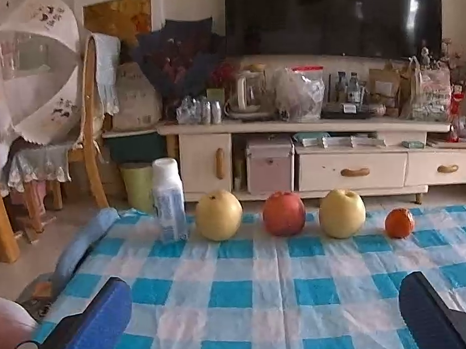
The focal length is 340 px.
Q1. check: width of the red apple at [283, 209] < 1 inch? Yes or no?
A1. No

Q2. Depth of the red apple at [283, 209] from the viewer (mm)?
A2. Maybe 550 millimetres.

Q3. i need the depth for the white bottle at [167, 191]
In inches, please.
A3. It's 20.2 inches away.

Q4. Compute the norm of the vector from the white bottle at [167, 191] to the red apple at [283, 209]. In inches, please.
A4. Around 7.5 inches, point to point.

